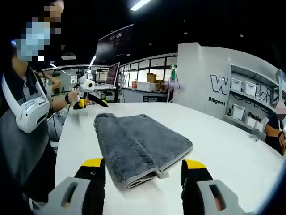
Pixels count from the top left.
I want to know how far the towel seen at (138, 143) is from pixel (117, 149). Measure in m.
around 0.06 m
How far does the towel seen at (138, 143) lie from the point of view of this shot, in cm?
around 24 cm
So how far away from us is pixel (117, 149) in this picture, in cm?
around 21 cm
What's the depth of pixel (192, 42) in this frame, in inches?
around 79 in
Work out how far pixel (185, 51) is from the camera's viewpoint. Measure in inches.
around 89 in
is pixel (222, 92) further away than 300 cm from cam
nope
